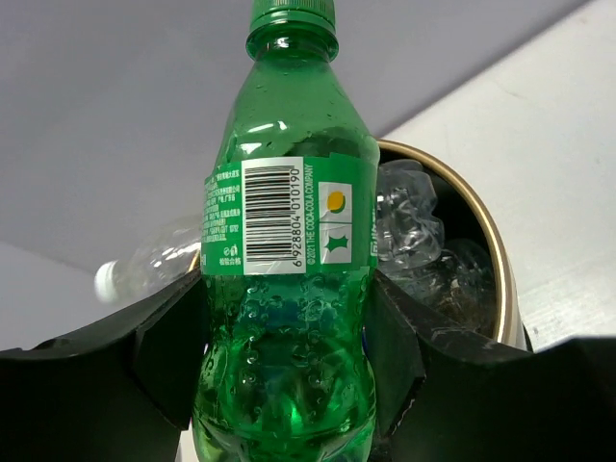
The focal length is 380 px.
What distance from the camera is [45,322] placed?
51.5 centimetres

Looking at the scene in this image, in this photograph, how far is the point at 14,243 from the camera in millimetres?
542

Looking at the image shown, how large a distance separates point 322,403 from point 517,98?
54.9cm

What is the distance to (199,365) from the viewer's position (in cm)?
12.8

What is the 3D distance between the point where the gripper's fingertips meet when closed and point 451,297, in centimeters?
17.3

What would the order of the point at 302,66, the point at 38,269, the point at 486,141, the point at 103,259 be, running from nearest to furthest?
the point at 302,66, the point at 486,141, the point at 38,269, the point at 103,259

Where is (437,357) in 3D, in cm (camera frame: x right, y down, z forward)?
(2.4, 2.2, 6.7)

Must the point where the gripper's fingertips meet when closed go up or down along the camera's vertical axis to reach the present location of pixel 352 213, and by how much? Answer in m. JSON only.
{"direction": "up", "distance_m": 0.023}

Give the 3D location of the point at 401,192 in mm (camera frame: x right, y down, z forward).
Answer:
(58, -25, 218)

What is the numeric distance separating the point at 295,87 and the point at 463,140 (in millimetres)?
475

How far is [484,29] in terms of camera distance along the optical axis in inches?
19.78

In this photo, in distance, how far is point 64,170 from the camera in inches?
19.00

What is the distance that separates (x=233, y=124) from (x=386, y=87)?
0.47m

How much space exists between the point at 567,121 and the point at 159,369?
54.5 centimetres

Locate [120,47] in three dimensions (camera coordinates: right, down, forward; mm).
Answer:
(-189, -197, 393)

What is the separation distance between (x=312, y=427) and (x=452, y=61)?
561 mm

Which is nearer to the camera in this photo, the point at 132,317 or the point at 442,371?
the point at 442,371

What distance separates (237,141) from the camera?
11.1 cm

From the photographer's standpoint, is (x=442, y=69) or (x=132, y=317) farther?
(x=442, y=69)

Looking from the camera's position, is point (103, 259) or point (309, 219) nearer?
point (309, 219)

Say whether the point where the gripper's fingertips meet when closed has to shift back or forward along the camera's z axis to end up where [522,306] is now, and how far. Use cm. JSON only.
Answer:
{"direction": "forward", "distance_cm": 25.3}

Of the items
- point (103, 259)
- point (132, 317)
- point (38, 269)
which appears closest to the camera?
point (132, 317)

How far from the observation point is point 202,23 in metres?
0.40

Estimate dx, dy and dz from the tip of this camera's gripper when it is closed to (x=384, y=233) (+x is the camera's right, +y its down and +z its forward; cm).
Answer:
(5.4, -1.8, 7.2)

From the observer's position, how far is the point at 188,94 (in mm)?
454

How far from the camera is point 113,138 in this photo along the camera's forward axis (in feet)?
1.54

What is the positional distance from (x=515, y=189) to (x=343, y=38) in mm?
279
